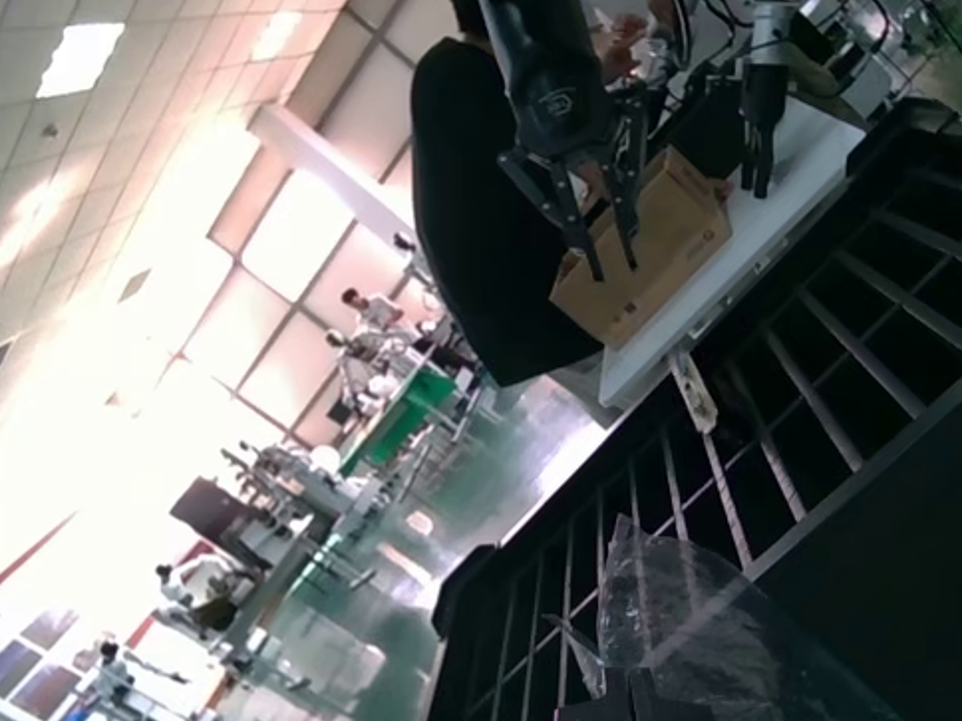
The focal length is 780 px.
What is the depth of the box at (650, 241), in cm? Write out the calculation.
True size ~ 33.8 cm
Edge pixels: (575, 320), (708, 181)
Size in pixels = sqrt((708 - 575)**2 + (320 - 181)**2) = 192 px
Distance = focal length * true size / size in pixels = 780 * 33.8 / 192 = 137.3 cm
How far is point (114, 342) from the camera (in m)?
7.371
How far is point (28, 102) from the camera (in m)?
4.401
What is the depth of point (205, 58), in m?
5.665
